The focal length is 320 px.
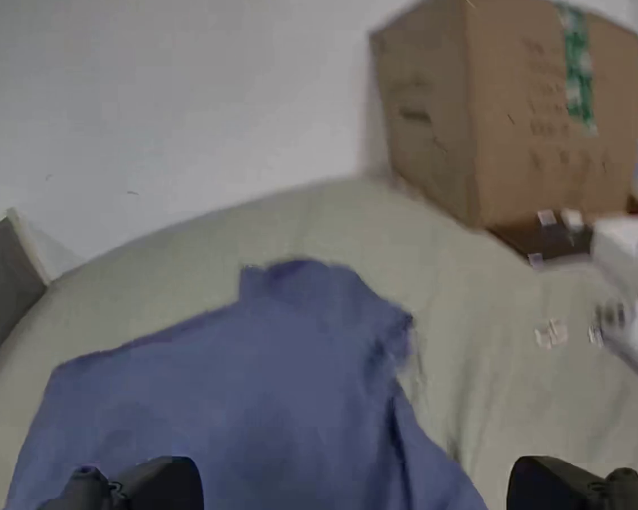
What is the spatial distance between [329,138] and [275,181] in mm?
243

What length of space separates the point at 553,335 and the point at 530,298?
3.79 inches

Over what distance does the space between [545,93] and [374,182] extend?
0.720m

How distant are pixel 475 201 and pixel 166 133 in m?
0.989

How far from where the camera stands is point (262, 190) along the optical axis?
45.15 inches

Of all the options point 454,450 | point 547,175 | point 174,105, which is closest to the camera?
point 454,450

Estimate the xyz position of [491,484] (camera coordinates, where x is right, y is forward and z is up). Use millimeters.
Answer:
(162, 216, -212)

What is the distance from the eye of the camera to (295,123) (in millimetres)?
1062

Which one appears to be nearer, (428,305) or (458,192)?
(428,305)

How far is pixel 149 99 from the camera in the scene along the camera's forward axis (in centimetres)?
94.6

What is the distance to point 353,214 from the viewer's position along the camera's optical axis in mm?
898

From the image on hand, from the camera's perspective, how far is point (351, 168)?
45.37 inches

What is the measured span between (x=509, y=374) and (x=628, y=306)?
25.3 centimetres

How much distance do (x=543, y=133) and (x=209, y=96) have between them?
38.05 inches

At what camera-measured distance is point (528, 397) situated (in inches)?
11.52

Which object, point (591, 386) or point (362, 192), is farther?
point (362, 192)

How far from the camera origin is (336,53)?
3.168 ft

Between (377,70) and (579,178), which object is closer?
(579,178)

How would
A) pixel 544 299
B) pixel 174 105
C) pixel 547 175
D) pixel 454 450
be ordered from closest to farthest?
pixel 454 450 < pixel 544 299 < pixel 547 175 < pixel 174 105

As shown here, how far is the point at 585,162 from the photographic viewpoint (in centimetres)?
54.4

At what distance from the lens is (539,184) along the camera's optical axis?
568 millimetres

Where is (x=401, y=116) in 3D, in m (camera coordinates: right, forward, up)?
(0.237, 0.916, 0.432)

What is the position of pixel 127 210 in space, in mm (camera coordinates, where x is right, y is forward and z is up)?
(-730, 1098, 197)
